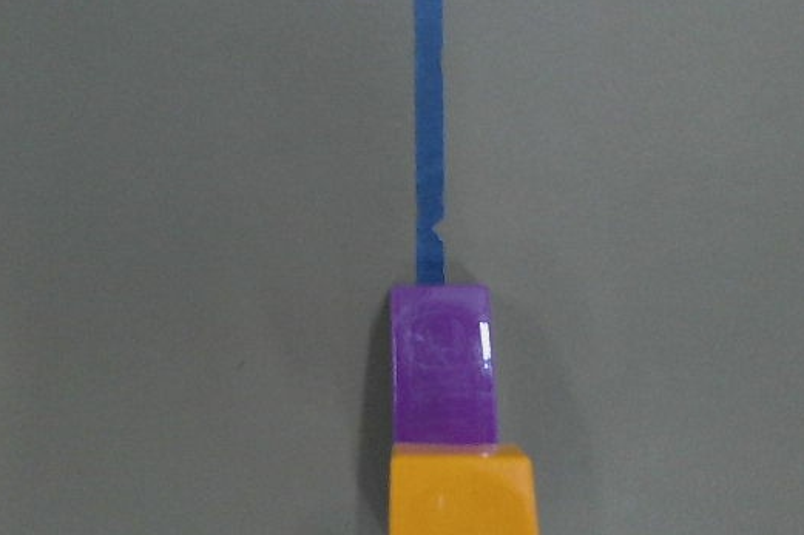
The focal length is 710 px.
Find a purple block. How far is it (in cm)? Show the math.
Pixel: (443, 364)
Opposite edges: (393, 367), (493, 365)
Span in the image = sqrt((493 - 393)^2 + (367 - 365)^2) = 100 px
Actual span: about 3.0 cm
Depth = focal length * actual span / span in the image = 710 * 3.0 / 100 = 21.3 cm
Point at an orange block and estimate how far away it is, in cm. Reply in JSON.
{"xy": [466, 531], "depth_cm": 15.0}
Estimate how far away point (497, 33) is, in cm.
24.5
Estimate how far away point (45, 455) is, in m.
0.246
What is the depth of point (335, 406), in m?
0.246
